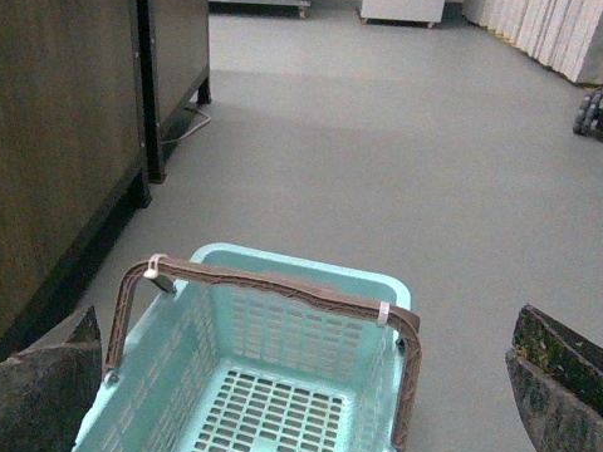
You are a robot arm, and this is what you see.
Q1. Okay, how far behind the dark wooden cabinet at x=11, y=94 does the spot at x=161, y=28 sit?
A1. 561 mm

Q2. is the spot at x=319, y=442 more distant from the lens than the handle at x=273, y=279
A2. yep

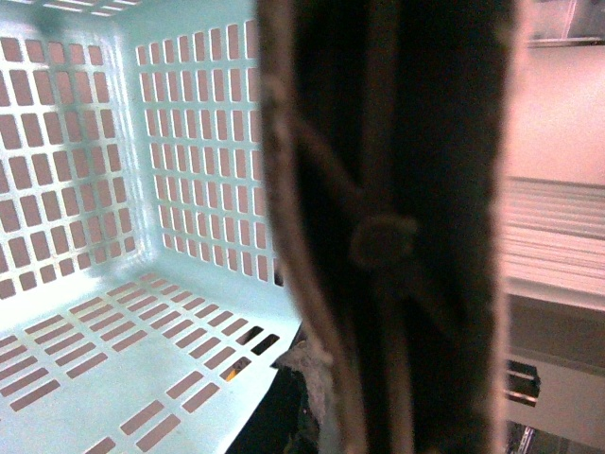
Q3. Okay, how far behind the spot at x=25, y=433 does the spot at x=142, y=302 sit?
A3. 94 mm

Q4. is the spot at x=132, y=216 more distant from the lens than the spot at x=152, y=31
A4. yep

